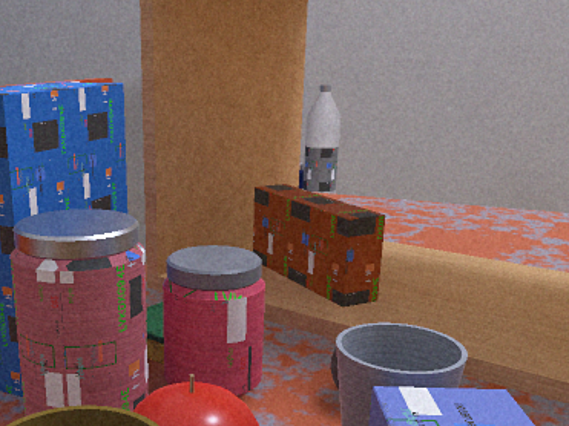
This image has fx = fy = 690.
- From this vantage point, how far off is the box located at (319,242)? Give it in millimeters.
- about 686 mm
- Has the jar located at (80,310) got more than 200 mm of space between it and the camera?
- yes
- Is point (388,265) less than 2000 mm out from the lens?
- yes
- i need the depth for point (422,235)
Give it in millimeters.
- about 1006 mm
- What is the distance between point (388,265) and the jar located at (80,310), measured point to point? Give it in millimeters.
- about 459 mm
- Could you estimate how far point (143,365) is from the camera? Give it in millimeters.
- about 455 mm
